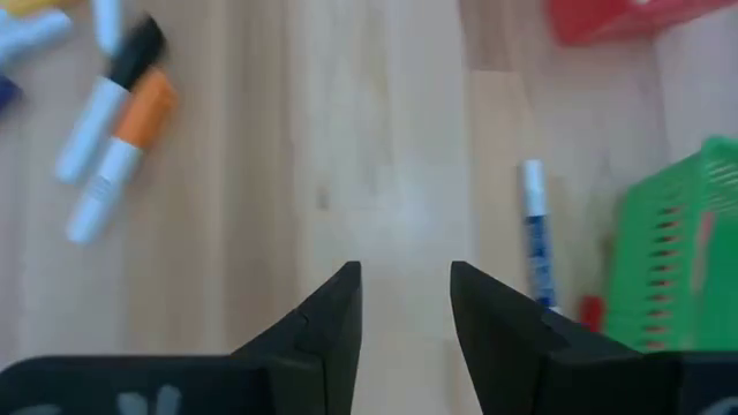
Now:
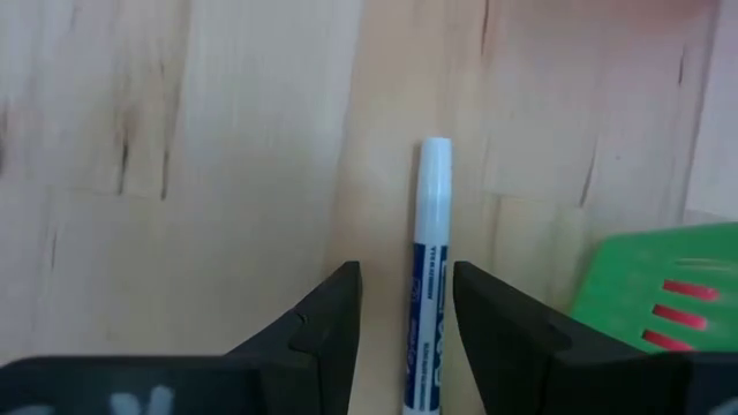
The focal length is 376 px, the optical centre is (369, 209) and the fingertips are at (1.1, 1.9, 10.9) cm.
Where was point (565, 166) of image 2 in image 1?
[592, 157]
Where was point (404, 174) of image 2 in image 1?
[512, 183]
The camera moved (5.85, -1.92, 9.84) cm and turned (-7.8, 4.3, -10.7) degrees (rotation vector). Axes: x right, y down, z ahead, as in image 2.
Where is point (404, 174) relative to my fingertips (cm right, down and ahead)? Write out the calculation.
Match in image 1: (512, 183)
Lens distortion: small
With the camera's turn undone = (512, 183) rotated by (7.8, -4.3, 10.7) degrees = (489, 157)
Disparity in x = 489 - 404 = 85 px
Pixels from centre = 489 - 369 = 120 px
Depth = (focal length * move right - pixels from centre * move ahead) / disparity = (376 * 5.85 - 120 * 9.84) / 85 = (2199.6 - 1180.8) / 85 = 1018.8 / 85 = 12.0 cm
Right of the camera = (x - centre x) * depth / focal length = (404 - 369) * 12.0 / 376 = 1.1 cm
Down from the camera = (y - centre y) * depth / focal length = (174 - 209) * 12.0 / 376 = -1.1 cm
Offset = (right, down, depth) - fingertips = (1.1, -1.1, 12.0) - (1.1, 1.9, 10.9) = (0.0, -3.0, 1.1) cm
Between the fingers? no
